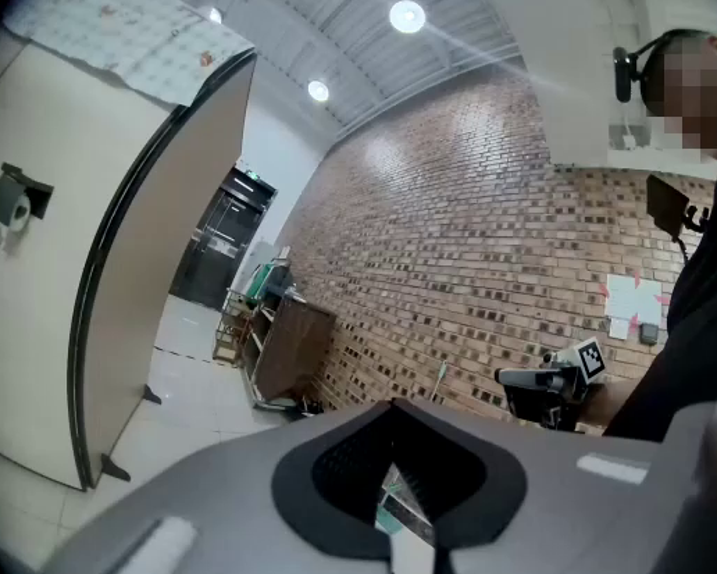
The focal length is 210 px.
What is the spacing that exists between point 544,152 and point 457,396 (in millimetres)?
1825

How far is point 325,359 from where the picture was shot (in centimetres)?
189.4

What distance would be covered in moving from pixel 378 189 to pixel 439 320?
1.891 m

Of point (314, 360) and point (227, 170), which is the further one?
point (314, 360)

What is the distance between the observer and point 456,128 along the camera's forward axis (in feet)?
6.193

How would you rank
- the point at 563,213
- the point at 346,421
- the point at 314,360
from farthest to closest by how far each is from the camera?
the point at 314,360, the point at 563,213, the point at 346,421

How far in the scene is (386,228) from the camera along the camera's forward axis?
2002 mm

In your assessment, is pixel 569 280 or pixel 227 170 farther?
pixel 227 170

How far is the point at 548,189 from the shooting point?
3.139 ft

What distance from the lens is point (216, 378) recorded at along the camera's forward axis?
1831 millimetres

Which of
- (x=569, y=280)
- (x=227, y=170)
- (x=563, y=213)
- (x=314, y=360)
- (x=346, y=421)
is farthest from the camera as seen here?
(x=314, y=360)

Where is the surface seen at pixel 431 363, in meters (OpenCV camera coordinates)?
(0.427, 0.460, 1.153)

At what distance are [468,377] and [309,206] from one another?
4.186m

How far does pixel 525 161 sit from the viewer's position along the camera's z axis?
1.137 m

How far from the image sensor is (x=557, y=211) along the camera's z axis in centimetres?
87.8

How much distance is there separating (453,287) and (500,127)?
1.698 meters

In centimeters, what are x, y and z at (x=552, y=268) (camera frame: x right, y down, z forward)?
(100.8, -10.5, 82.6)

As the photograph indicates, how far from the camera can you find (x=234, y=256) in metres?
4.510

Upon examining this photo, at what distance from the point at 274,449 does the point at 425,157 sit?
2598mm

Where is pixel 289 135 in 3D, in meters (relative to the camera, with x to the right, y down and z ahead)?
(-1.847, -3.836, 4.694)

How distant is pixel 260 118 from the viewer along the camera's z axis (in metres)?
4.206

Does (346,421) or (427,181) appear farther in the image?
(427,181)

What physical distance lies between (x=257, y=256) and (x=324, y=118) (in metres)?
4.285
